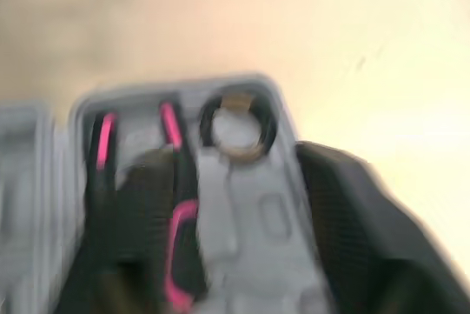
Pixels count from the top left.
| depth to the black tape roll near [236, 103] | 0.204 m. |
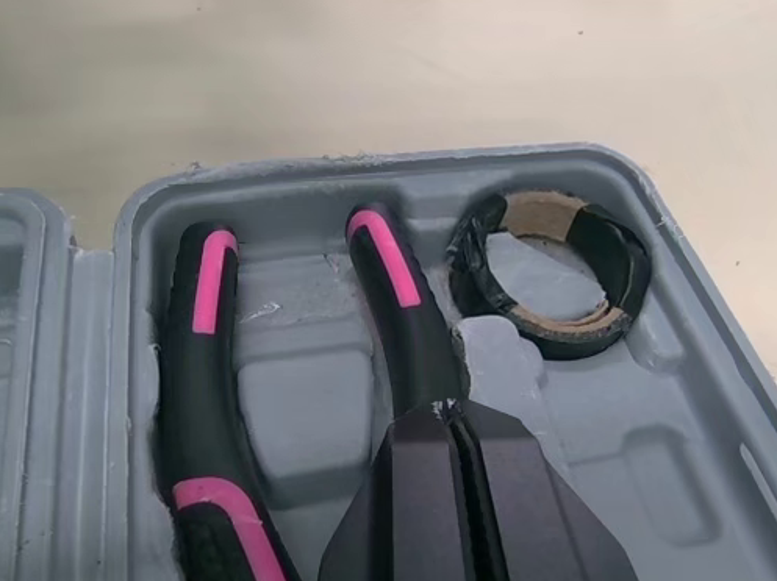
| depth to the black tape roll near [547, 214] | 0.145 m. |
